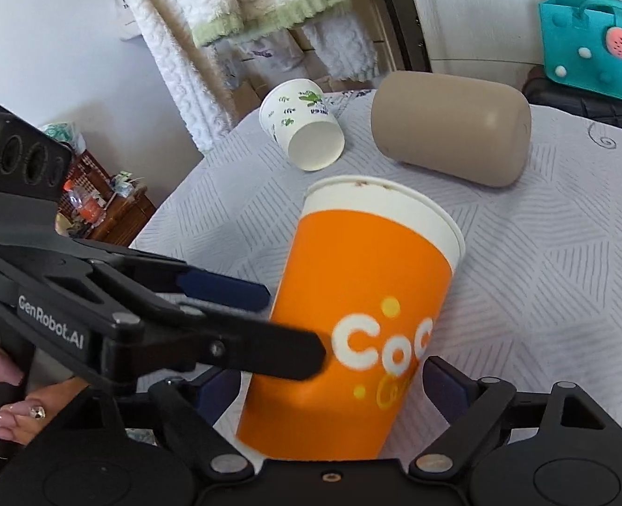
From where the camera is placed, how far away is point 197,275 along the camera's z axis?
0.677 ft

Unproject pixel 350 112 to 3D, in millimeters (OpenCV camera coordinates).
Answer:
(42, -159, 369)

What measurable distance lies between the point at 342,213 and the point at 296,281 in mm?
33

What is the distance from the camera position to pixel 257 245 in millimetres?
282

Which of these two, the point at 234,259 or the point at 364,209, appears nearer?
the point at 364,209

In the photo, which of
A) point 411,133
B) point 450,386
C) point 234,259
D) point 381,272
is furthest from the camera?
point 234,259

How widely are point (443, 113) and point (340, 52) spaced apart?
0.89 meters

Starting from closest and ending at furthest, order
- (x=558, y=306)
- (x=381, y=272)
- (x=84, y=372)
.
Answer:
(x=84, y=372) < (x=381, y=272) < (x=558, y=306)

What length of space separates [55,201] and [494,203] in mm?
276

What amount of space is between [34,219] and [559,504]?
0.21 metres

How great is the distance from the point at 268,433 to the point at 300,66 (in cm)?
138.5

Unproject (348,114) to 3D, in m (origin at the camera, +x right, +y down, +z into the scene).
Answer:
(0.040, -0.155, 0.366)

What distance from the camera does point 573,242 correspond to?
178 mm

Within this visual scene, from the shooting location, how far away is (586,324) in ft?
0.48

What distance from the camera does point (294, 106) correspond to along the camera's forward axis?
0.984ft

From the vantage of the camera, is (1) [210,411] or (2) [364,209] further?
(2) [364,209]

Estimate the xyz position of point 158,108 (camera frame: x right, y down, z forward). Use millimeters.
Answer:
(-652, -630, 1302)

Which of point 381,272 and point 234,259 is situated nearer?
point 381,272

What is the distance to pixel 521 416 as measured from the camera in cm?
7.2

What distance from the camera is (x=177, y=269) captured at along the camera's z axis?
19.8 centimetres

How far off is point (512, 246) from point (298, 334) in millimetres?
158

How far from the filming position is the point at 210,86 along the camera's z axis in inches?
34.44

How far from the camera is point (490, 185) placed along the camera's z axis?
8.78 inches
